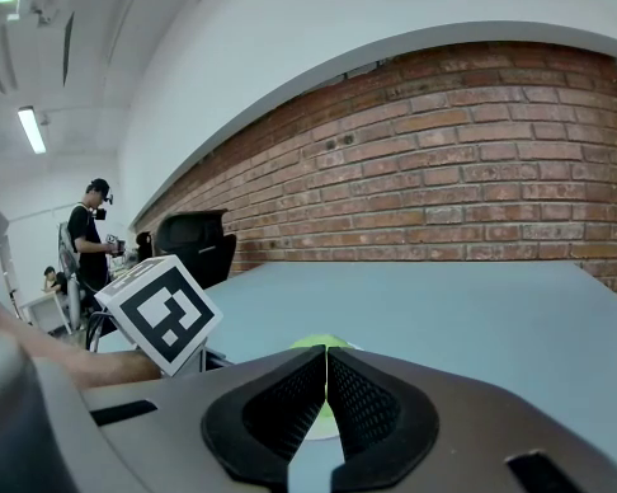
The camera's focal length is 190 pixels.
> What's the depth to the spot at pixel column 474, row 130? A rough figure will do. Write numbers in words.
three hundred seventy-five millimetres
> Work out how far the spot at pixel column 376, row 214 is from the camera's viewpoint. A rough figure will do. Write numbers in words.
six hundred seven millimetres
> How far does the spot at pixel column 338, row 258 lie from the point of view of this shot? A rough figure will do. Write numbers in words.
seven hundred thirty-two millimetres
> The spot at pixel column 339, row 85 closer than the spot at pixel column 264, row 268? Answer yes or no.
yes
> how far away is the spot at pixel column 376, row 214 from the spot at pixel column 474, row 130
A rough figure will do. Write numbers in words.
three hundred ninety-six millimetres
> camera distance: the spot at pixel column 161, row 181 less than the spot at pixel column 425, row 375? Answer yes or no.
no
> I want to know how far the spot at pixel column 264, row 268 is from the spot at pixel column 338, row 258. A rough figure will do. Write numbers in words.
three hundred twenty-seven millimetres
